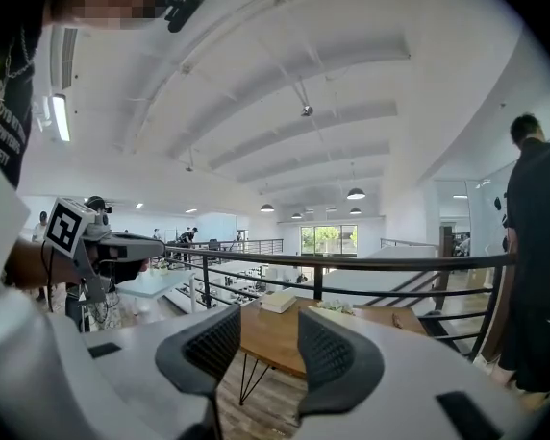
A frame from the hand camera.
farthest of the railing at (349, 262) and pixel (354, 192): Pixel (354, 192).
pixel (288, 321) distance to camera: 0.64 m.
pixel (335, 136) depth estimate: 3.43 m.
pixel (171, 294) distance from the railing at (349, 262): 2.91 m.
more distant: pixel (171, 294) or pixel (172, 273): Pixel (171, 294).
